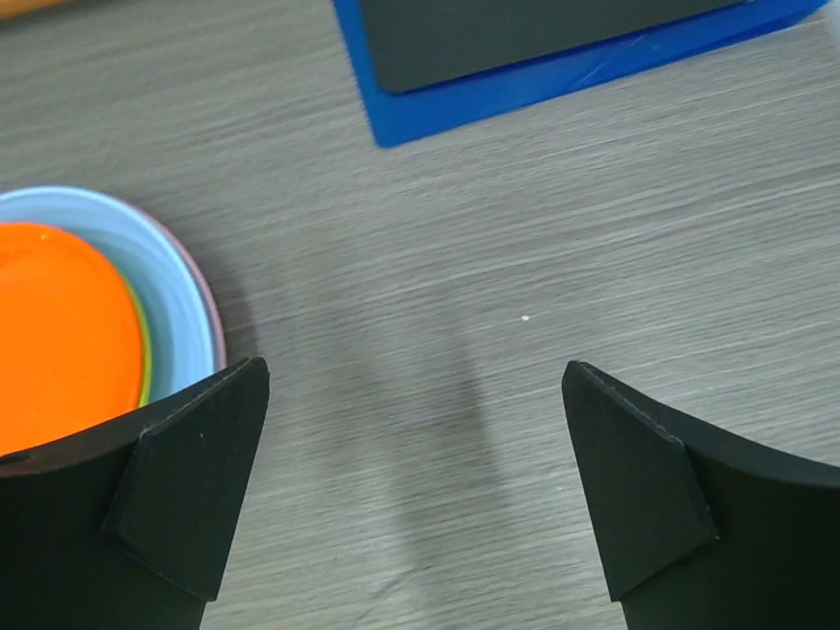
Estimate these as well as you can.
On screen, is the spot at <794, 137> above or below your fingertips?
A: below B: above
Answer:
B
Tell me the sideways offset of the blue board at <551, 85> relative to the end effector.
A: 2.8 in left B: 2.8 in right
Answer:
B
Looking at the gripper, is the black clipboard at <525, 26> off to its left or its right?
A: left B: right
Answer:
B
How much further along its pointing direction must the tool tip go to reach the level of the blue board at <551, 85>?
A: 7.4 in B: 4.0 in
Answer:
A
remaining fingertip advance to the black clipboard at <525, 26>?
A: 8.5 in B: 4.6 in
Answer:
A
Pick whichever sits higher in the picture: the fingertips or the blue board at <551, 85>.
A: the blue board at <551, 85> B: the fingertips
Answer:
A
